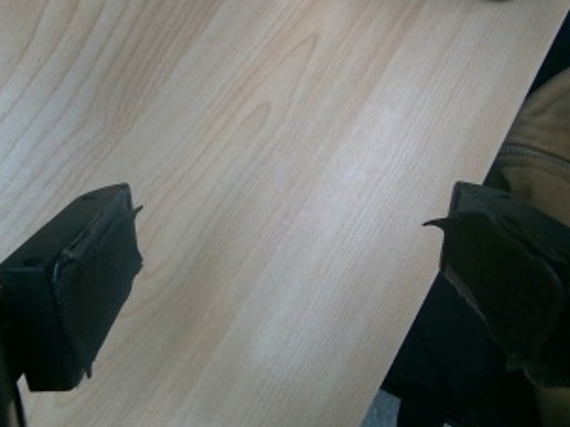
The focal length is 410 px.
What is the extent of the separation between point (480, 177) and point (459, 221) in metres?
0.161

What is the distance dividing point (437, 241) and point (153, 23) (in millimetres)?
188

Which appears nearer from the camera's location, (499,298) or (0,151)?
(499,298)

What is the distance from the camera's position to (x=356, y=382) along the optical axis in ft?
0.688

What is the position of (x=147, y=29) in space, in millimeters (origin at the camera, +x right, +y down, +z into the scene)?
(-68, -92, 198)

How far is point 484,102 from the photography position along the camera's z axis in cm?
24.7

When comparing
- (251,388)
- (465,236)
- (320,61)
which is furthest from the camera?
(320,61)

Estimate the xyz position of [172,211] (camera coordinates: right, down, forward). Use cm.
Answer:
(-5.4, -0.1, 19.4)

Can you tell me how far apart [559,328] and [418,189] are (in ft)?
0.537

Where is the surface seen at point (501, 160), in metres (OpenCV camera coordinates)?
(0.166, -0.041, 0.323)

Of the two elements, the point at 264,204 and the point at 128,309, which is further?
the point at 264,204

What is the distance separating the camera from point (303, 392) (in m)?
0.202

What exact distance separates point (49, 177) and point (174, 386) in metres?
0.112

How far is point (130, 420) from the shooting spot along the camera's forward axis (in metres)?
0.180

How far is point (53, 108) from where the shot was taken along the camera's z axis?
183 mm

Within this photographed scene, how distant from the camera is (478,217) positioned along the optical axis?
9.1 cm

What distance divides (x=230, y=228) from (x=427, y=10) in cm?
17.4

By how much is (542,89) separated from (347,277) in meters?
0.252

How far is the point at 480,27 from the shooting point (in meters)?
0.252

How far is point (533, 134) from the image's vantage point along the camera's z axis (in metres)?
0.316

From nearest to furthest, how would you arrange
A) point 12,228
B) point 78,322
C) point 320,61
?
point 78,322 → point 12,228 → point 320,61

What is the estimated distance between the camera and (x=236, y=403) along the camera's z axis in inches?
7.60

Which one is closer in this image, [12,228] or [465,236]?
[465,236]
